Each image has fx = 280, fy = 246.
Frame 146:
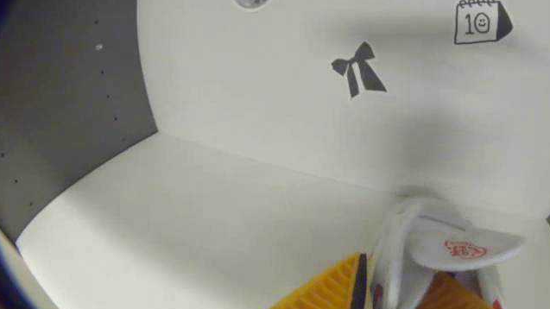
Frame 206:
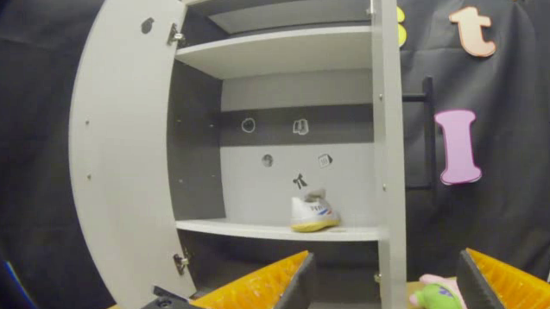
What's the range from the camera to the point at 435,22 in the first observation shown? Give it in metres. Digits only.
0.141
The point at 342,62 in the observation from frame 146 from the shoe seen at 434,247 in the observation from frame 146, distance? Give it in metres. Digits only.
0.158
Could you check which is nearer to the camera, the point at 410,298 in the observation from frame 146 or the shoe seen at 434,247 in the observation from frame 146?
point at 410,298 in the observation from frame 146
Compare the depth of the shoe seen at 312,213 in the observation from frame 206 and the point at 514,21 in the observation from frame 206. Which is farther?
point at 514,21 in the observation from frame 206
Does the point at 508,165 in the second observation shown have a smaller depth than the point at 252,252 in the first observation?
no
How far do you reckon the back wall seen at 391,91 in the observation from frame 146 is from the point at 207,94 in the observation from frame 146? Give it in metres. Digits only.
0.180
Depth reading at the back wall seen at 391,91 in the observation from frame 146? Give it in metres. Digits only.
0.190
